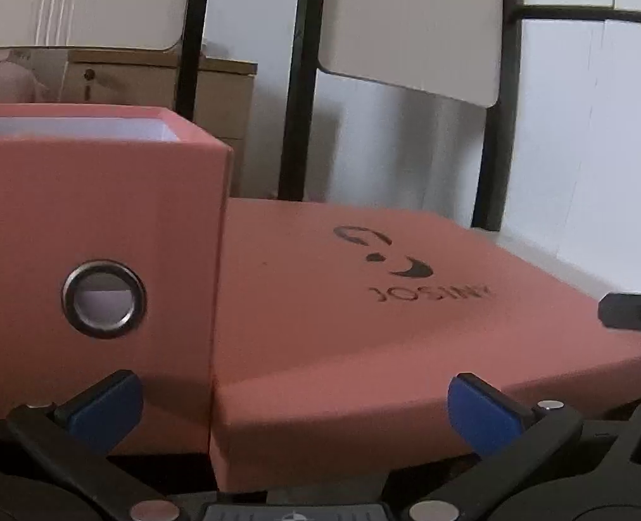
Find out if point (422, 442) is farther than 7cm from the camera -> Yes
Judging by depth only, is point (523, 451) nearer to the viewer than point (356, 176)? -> Yes
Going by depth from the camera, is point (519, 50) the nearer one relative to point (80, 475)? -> No
